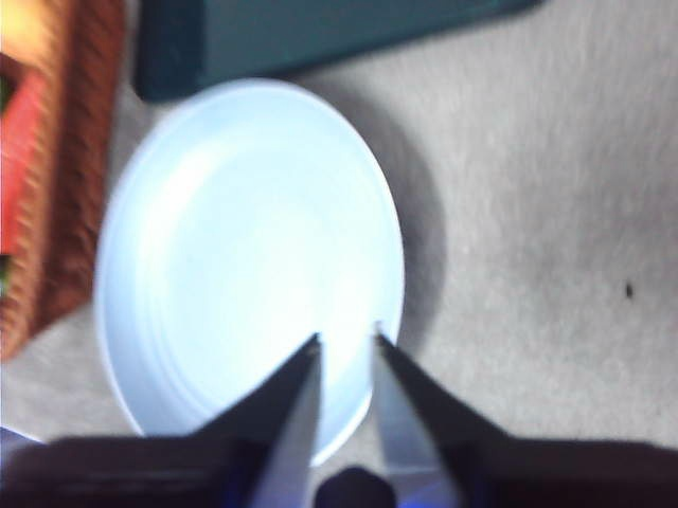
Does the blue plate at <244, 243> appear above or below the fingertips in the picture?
Above
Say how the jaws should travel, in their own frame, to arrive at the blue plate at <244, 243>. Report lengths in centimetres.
5.9 left, 2.1 down, 14.8 forward
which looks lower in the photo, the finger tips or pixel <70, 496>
Pixel <70, 496>
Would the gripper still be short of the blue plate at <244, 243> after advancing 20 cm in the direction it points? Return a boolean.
False
